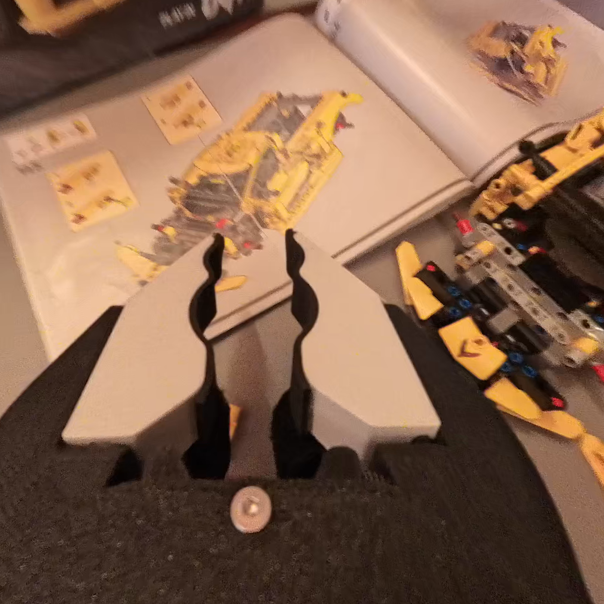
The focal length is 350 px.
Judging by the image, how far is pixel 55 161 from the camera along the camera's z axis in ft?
0.652

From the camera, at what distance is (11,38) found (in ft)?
0.578

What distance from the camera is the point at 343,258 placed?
20.7 centimetres

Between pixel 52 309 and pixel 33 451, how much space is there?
0.145 m

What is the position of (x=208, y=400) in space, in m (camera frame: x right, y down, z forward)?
(-0.020, 0.020, 0.073)

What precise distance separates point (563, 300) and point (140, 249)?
22.4cm

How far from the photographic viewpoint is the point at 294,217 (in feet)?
0.694

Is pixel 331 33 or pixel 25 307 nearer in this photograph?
pixel 25 307

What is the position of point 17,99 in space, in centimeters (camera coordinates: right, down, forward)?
(-19.7, -14.0, 20.3)

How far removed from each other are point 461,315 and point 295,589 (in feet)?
0.543

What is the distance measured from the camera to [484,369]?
174 mm

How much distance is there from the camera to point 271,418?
17.6 cm

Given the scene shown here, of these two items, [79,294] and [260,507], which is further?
[79,294]

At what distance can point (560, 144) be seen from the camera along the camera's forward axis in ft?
0.732

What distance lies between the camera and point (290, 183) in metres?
0.218

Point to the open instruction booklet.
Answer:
[360,145]

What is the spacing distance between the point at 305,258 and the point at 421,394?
56 millimetres

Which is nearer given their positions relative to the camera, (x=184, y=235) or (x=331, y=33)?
(x=184, y=235)
